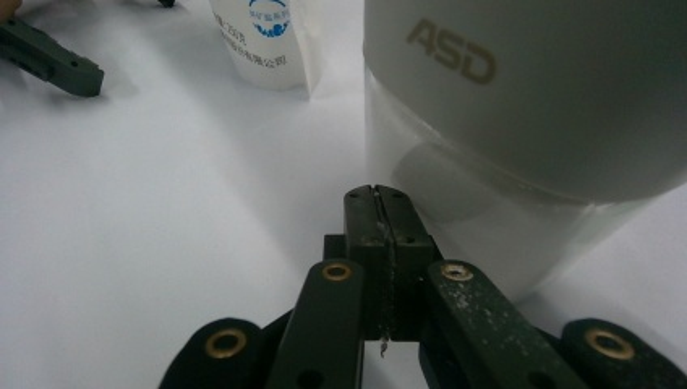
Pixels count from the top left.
Checking: how far is the point at (276, 263) from my camera right now? Give it in centimeters.
About 13.0 centimeters from the camera.
Please tell me the depth of the point at (101, 89) as seen from the camera. Give it in centimeters.
It's 19.1 centimeters away.
Which one is closer to the lens, the point at (38, 59) or the point at (264, 247), in this image?
Going with the point at (264, 247).
Where along the depth axis is the point at (436, 286), counting from the camera? Give it in centimeters.
Roughly 6.7 centimeters from the viewpoint.
Check which of the point at (20, 229) and the point at (28, 349) is farther from the camera.
The point at (20, 229) is more distant.
